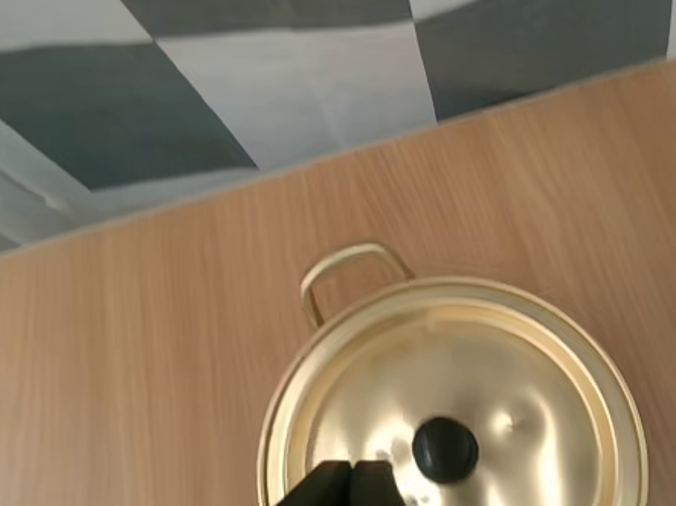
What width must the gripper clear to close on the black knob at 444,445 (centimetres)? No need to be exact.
3 centimetres
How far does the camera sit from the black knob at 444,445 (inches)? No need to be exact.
9 inches
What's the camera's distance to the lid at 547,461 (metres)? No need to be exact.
0.25 metres
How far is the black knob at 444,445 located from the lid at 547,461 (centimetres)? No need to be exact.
5 centimetres
